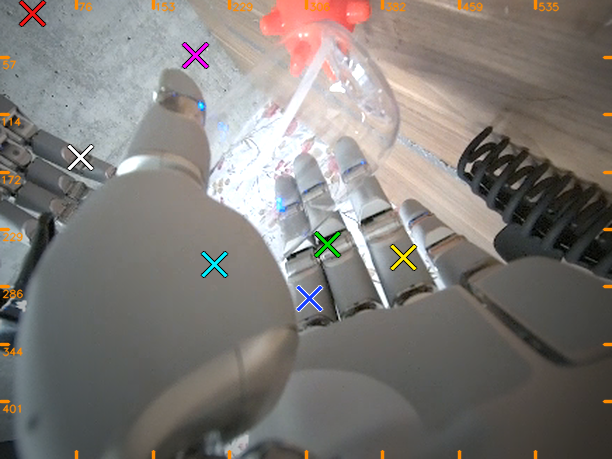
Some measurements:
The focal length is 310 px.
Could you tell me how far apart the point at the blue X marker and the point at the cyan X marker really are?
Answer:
about 6.7 centimeters
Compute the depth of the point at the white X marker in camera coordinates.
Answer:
about 26.7 centimeters
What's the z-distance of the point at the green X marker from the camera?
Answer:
about 12.4 centimeters
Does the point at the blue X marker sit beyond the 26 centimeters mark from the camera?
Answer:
no
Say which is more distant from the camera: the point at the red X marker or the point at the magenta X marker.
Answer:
the point at the magenta X marker
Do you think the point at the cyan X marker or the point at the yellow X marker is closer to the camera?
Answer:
the point at the cyan X marker
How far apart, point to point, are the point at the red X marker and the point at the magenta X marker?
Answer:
about 31.3 centimeters
